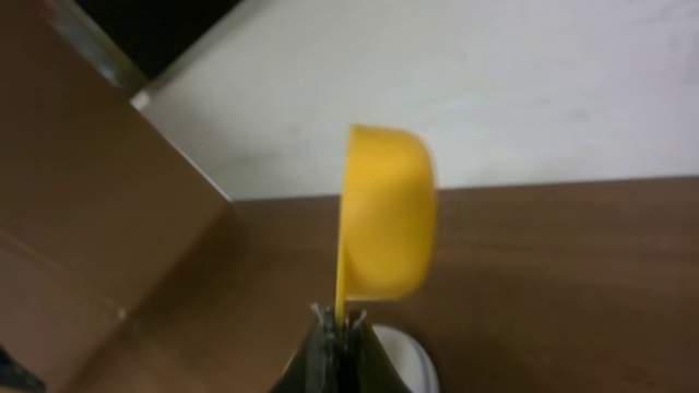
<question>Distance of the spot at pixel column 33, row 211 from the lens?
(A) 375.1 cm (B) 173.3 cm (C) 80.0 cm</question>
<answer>C</answer>
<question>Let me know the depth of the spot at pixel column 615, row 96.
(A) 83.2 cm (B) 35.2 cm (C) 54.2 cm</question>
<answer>B</answer>
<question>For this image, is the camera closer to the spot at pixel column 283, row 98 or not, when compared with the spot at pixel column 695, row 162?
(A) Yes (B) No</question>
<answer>B</answer>
